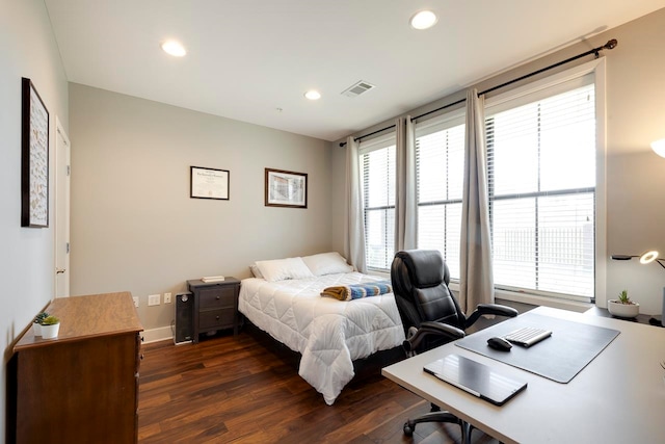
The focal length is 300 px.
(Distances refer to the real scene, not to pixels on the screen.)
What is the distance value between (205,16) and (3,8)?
1.09 meters

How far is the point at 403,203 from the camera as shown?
3.57 metres

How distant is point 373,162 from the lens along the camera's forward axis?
4328 mm

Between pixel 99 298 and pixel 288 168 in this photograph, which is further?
pixel 288 168

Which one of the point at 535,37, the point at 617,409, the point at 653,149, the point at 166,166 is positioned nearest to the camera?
the point at 617,409

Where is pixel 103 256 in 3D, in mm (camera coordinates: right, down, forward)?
(-2417, 362, 3146)

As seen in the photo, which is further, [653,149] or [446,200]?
[446,200]

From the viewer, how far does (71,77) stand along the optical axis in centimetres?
291

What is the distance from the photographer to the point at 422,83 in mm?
2998

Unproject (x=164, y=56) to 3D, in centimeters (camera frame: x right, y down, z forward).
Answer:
(-143, -141, 254)

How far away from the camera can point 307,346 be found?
2301 millimetres

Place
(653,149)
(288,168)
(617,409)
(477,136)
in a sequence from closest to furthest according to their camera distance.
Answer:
(617,409) < (653,149) < (477,136) < (288,168)

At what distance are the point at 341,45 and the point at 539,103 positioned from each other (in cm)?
178

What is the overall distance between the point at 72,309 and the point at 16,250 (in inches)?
27.5

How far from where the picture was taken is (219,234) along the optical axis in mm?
3877

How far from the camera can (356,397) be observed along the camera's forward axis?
7.44 ft

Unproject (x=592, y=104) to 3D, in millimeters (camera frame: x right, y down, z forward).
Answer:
(1992, -899, 2283)

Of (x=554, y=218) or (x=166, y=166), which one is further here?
(x=166, y=166)

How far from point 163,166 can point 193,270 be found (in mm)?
1291

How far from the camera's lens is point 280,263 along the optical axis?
3902 millimetres

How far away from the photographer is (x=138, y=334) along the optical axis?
1537 millimetres

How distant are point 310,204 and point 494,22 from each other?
10.5 feet

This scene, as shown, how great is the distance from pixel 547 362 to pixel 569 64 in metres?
2.39
